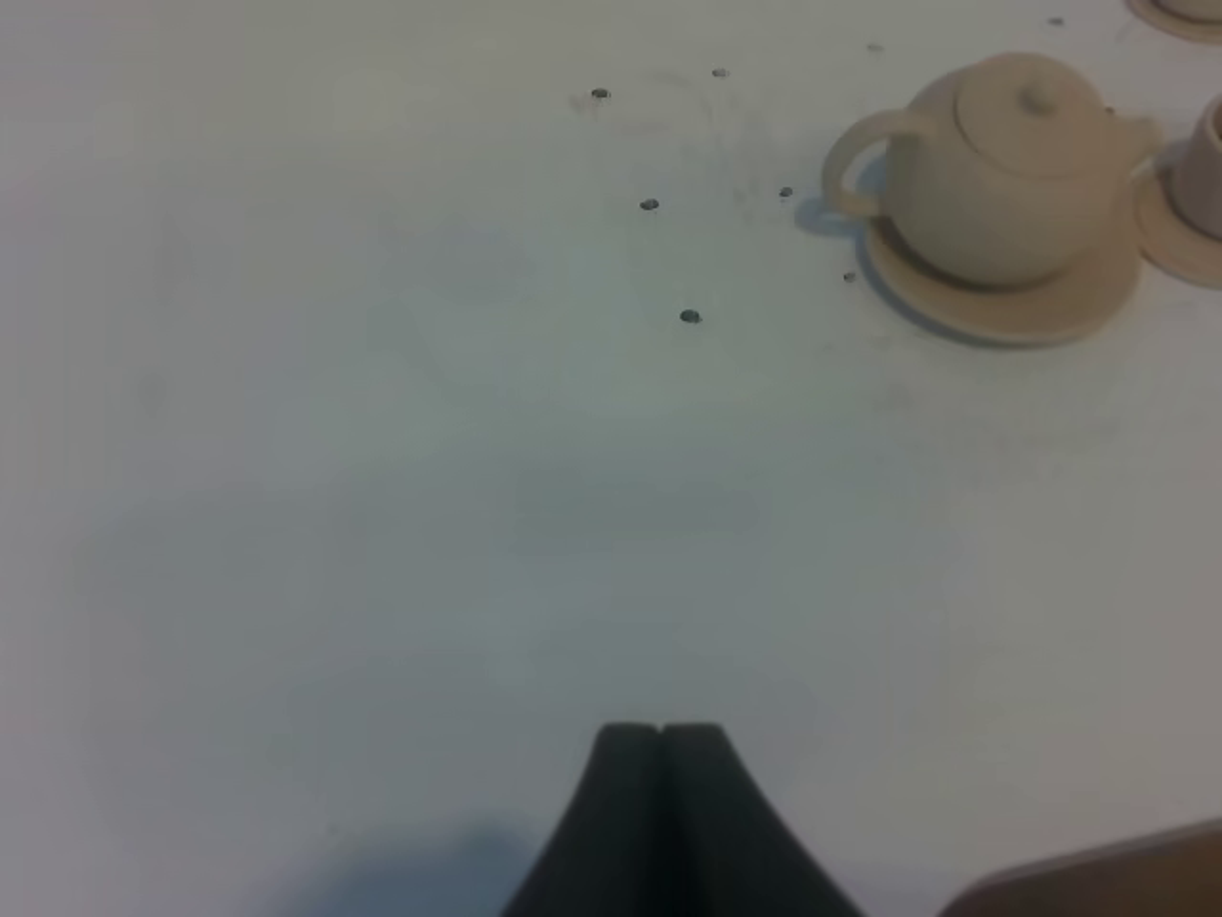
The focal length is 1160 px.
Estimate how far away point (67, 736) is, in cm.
33.6
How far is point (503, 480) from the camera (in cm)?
39.4
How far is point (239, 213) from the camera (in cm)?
45.8
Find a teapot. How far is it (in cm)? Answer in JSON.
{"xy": [1012, 161], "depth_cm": 40.8}
